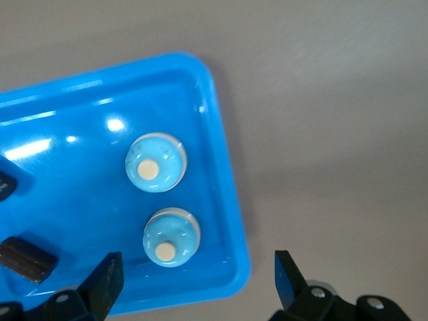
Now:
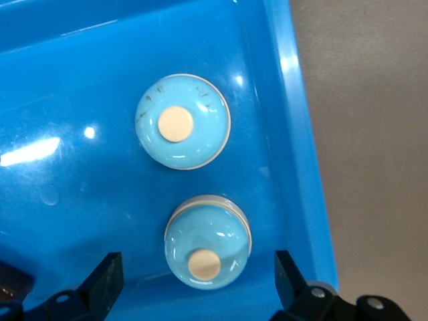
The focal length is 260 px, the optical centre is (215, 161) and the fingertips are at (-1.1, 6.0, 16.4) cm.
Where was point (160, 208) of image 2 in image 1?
[142, 215]
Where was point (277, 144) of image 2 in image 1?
[213, 175]
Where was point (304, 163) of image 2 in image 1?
[226, 189]
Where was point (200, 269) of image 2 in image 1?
[164, 254]
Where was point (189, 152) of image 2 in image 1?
[157, 184]
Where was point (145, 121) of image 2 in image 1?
[130, 166]
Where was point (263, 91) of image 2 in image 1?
[204, 141]
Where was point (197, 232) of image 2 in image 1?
[163, 232]
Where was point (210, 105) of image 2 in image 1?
[170, 156]
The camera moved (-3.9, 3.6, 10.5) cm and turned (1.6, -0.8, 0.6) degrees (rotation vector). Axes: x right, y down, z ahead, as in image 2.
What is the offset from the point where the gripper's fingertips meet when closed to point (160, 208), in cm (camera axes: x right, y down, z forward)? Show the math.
Same point in image 1: (142, 215)
Lens distortion: small
Without the rotation = (142, 215) rotated by (-1.6, 0.8, -0.6) degrees = (146, 223)
Shift in y = 223 − 208 = 15 px
Pixels from centre = 223 − 161 = 62 px
Depth = (focal length × move down − pixels from centre × move ahead) ÷ shift = (260 × 3.6 − 62 × 10.5) ÷ 15 = (936 − 651) ÷ 15 = 285 ÷ 15 = 19.0 cm
Right of the camera = (x − centre x) × depth ÷ focal length = (160 − 215) × 19.0 ÷ 260 = -4.0 cm
Down from the camera = (y − centre y) × depth ÷ focal length = (208 − 161) × 19.0 ÷ 260 = 3.4 cm
Offset = (right, down, depth) − fingertips = (-4.0, 3.4, 19.0) − (-1.1, 6.0, 16.4) = (-2.9, -2.6, 2.6) cm
Between the fingers? no
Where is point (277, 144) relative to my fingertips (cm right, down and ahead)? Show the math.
Same point in image 1: (213, 175)
Lens distortion: small
Without the rotation = (213, 175) rotated by (-1.6, 0.8, -0.6) degrees = (217, 182)
Shift in x = 217 − 277 = -60 px
Pixels from centre = 217 − 215 = 2 px
Depth = (focal length × move right − pixels from centre × move ahead) ÷ shift = (260 × (-3.9) − 2 × 10.5) ÷ (-60) = (-1014 − 21) ÷ (-60) = -1035 ÷ (-60) = 17.2 cm
Right of the camera = (x − centre x) × depth ÷ focal length = (277 − 215) × 17.2 ÷ 260 = 4.1 cm
Down from the camera = (y − centre y) × depth ÷ focal length = (144 − 161) × 17.2 ÷ 260 = -1.1 cm
Offset = (right, down, depth) − fingertips = (4.1, -1.1, 17.2) − (-1.1, 6.0, 16.4) = (5.2, -7.1, 0.8) cm
Between the fingers? no
